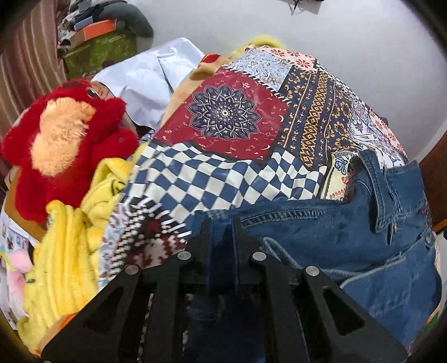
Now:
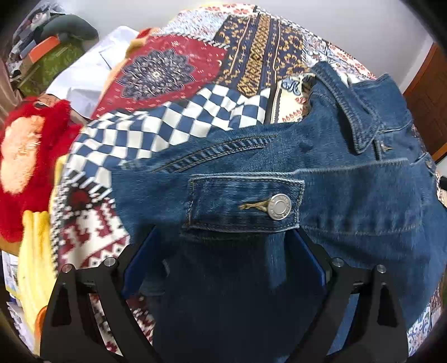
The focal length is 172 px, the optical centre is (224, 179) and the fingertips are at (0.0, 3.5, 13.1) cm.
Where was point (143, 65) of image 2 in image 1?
[213, 98]
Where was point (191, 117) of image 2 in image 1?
[265, 180]
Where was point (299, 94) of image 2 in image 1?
[345, 173]
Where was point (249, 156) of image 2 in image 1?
[303, 224]
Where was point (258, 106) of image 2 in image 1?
[316, 182]
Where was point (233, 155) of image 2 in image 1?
[291, 221]
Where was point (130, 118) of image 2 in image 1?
[208, 160]
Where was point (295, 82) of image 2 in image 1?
[344, 162]
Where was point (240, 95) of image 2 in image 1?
[302, 165]
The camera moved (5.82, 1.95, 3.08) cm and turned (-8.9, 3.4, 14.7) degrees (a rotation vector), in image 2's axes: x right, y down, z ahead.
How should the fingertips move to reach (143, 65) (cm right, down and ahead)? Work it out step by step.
Same point in image 1: (213, 98)
Lens distortion: too large to triangulate
Depth ~ 20.7 cm
Right of the camera ~ -13.0 cm
Down from the camera ~ -18.2 cm
From the fingertips = (right, down, depth) - fingertips = (-13.0, -18.2, 20.7) - (0.0, 3.5, 13.1) = (-13.0, -21.7, 7.6) cm
Would the fingertips close on that exact spot? no
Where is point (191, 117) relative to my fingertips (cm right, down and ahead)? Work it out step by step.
Same point in image 1: (265, 180)
Lens distortion: small
Corrected for the turn = (265, 180) rotated by (8.9, -3.4, -14.7) degrees = (250, 144)
Parallax in x = 250 - 191 = 59 px
Pixels from centre = 250 - 224 = 26 px
Depth = (focal length * move right - pixels from centre * move ahead) / parallax = (172 * 5.82 - 26 * 3.08) / 59 = (1001.04 - 80.08) / 59 = 920.96 / 59 = 15.6 cm
Right of the camera ~ -3.2 cm
Down from the camera ~ -6.0 cm
From the fingertips = (right, down, depth) - fingertips = (-3.2, -6.0, 15.6) - (0.0, 3.5, 13.1) = (-3.2, -9.5, 2.5) cm
Would the fingertips close on that exact spot? no
